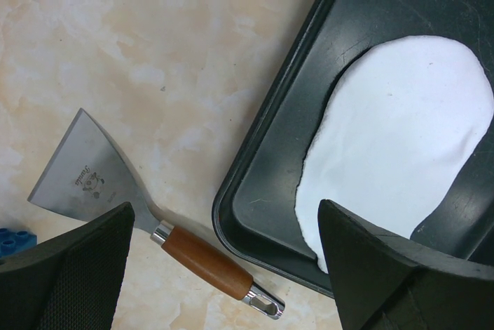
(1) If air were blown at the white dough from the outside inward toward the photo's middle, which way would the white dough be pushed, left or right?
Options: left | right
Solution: left
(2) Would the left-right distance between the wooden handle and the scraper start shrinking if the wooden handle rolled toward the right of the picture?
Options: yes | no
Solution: no
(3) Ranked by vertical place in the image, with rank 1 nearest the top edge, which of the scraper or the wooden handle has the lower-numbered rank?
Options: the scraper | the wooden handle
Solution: the scraper
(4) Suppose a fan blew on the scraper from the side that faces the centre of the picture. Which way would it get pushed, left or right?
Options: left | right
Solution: left
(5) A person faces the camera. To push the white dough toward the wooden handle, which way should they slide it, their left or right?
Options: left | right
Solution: right
